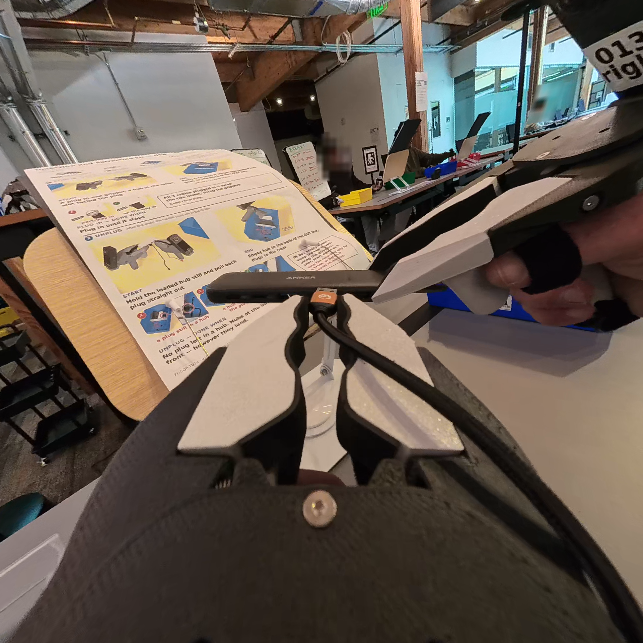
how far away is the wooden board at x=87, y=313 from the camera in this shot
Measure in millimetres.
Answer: Maybe 237 millimetres.
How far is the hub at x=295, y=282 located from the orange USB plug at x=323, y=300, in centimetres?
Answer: roughly 3.7 centimetres
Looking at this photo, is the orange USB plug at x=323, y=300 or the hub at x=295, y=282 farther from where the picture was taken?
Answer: That's the hub.
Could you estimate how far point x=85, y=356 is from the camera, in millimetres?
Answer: 221 millimetres, roughly.
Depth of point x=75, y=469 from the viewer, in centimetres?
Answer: Close to 147.3 centimetres.
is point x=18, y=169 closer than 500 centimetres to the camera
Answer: yes
